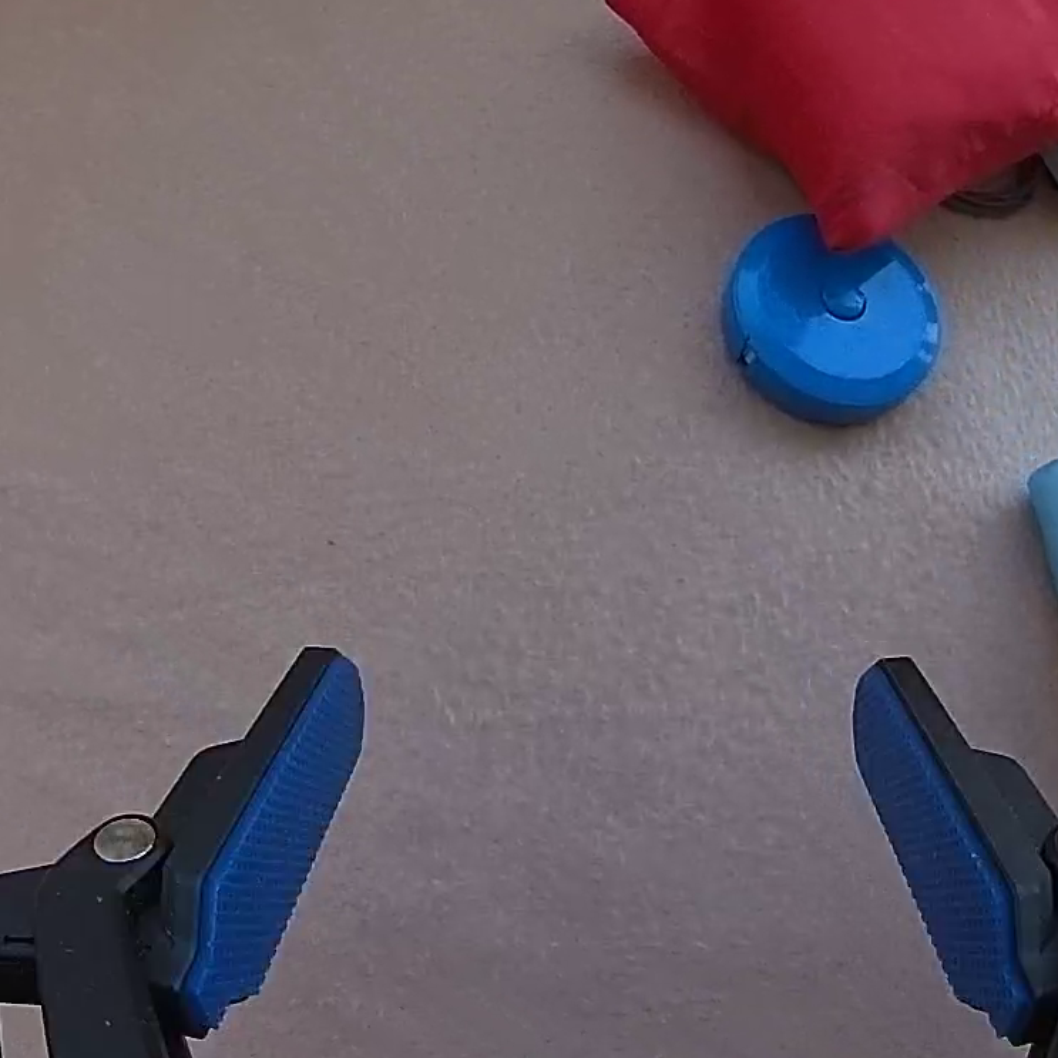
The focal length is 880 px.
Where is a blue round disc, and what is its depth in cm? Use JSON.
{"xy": [836, 335], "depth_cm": 18.3}
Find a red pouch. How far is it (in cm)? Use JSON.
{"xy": [900, 46], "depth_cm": 17.6}
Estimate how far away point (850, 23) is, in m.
0.18
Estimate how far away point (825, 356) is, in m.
0.18
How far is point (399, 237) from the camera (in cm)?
19.7
